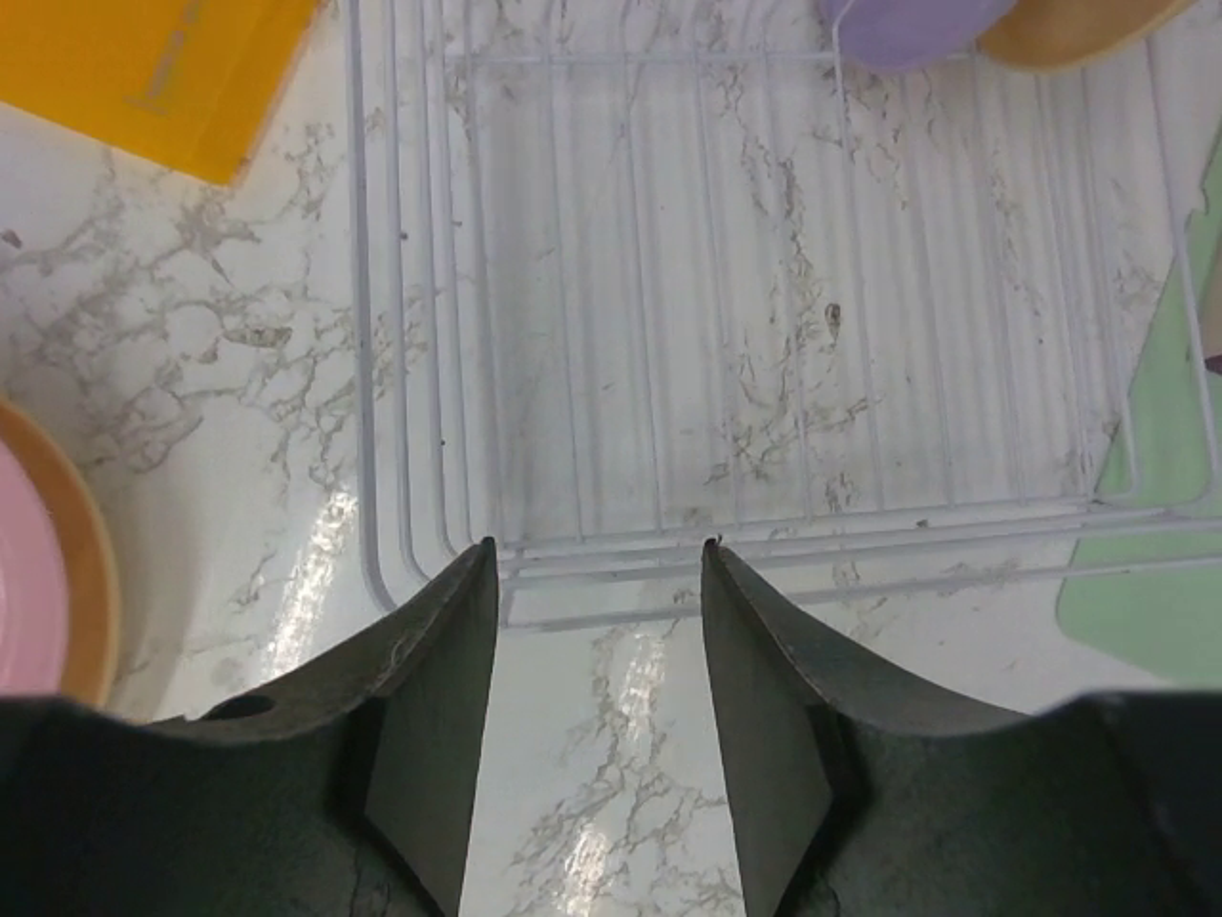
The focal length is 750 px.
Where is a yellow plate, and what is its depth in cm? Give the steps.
Position in the image: (86, 679)
Edge pixels: (41, 429), (105, 699)
Apparent size = sqrt((105 - 41)^2 + (699 - 429)^2) = 277 px
Real size ≈ 9.9 cm
Depth = focal length * real size / apparent size = 750 * 9.9 / 277 = 26.8 cm
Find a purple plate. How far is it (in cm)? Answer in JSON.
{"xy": [888, 37], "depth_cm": 28.4}
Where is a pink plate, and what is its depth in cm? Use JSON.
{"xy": [31, 562], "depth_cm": 26.7}
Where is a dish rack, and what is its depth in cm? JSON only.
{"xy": [701, 281], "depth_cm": 31.9}
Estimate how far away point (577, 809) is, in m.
0.295
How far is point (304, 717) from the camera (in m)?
0.071
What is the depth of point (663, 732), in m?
0.300
